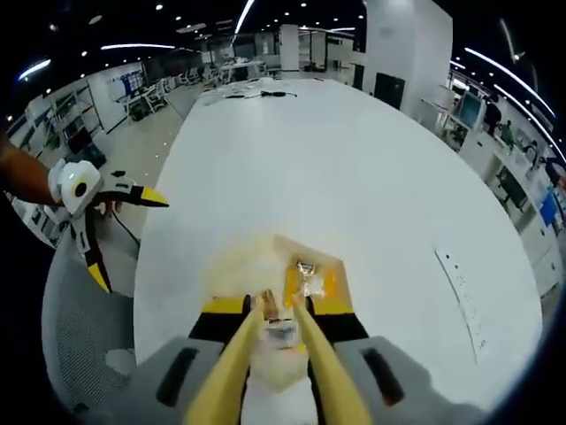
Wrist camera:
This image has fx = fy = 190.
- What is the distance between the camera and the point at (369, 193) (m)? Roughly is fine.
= 0.38
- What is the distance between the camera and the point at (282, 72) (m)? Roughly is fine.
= 4.61
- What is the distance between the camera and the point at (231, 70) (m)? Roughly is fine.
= 4.00
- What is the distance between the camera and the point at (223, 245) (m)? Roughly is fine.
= 0.31
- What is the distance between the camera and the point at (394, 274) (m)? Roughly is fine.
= 0.26
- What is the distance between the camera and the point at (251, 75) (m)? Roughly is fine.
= 4.24
